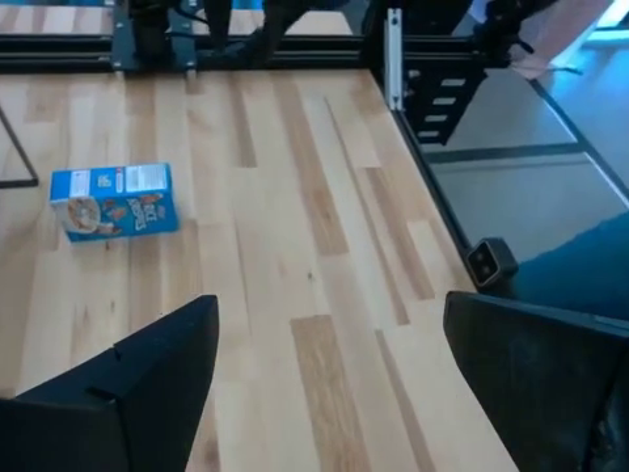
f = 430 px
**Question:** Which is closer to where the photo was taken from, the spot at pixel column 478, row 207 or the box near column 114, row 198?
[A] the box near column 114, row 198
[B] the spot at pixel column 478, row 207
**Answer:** [A] the box near column 114, row 198

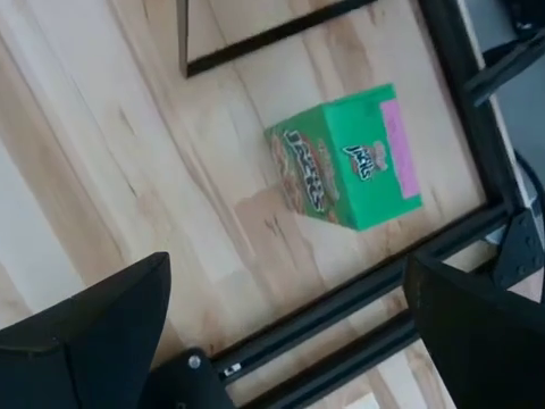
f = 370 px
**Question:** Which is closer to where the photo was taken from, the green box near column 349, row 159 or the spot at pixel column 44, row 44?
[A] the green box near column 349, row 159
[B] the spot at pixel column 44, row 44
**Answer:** [A] the green box near column 349, row 159

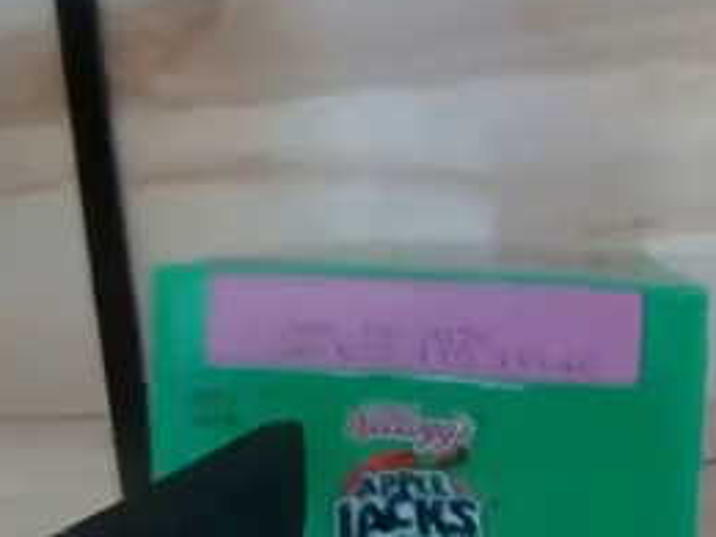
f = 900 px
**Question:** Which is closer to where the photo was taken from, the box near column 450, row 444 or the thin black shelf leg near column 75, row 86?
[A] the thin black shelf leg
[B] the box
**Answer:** [B] the box

